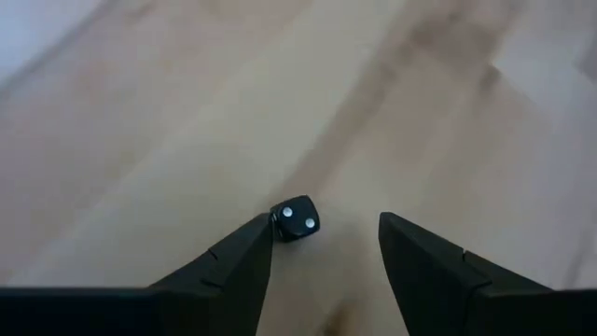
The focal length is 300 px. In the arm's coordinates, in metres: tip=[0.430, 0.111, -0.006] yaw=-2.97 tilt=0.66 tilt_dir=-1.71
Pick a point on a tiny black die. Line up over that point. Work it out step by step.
Tiny black die: pixel (296, 219)
Where the gripper would land: (322, 225)
Gap right in the picture ~ -0.013 m
Gap up in the picture ~ 0.001 m
Picture right, in the arm's axes = (cos(yaw), sin(yaw)) = (cos(-2.97), sin(-2.97)) = (-0.985, -0.171)
Picture up, in the arm's axes = (-sin(yaw), cos(yaw)) = (0.171, -0.985)
Move = gap right * picture right + gap up * picture up = -0.013 * (-0.985, -0.171) + 0.001 * (0.171, -0.985) = (0.013, 0.001) m
Goal = tip + move = (0.430, 0.111) + (0.013, 0.001) = (0.443, 0.112) m
Length of the move = sqrt(0.013**2 + 0.001**2) = 0.013 m
Lined up before moving (within 0.02 m)? 0.013 < 0.02, so yes
